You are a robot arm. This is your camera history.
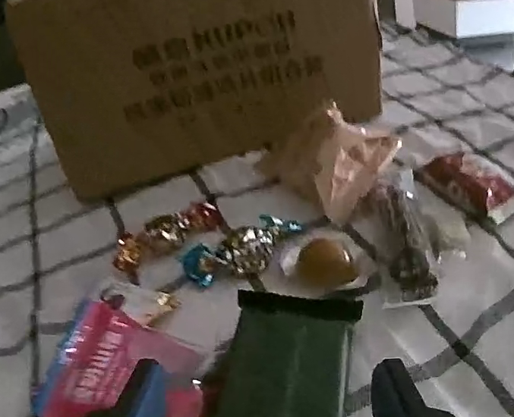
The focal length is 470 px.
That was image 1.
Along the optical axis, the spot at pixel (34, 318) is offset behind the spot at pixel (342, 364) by 6.4 cm.
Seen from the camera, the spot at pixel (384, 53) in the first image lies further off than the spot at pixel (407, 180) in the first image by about 20.1 cm.
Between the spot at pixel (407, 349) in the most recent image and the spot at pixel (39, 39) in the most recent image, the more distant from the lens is the spot at pixel (39, 39) in the most recent image.
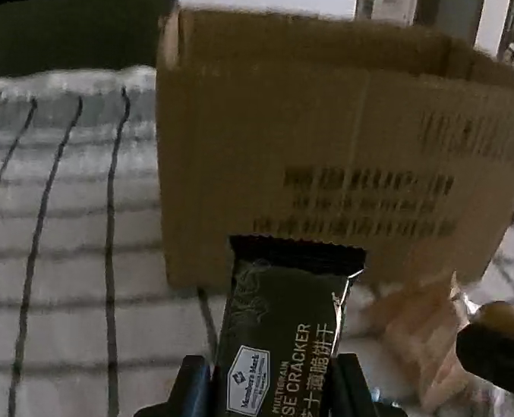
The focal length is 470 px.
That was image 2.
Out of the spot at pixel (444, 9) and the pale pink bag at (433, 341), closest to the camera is the pale pink bag at (433, 341).
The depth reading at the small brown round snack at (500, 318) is 15.1 cm.
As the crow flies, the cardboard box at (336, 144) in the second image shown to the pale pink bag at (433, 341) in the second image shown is 12.3 cm.
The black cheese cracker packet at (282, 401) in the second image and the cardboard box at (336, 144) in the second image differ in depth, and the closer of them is the black cheese cracker packet.
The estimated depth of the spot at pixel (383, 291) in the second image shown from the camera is 31.0 cm.
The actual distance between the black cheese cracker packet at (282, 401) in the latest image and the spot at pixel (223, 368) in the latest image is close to 1.8 cm.
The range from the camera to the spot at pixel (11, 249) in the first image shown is 29.3 cm.
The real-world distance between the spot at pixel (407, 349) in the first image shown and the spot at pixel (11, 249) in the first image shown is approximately 26.2 cm.
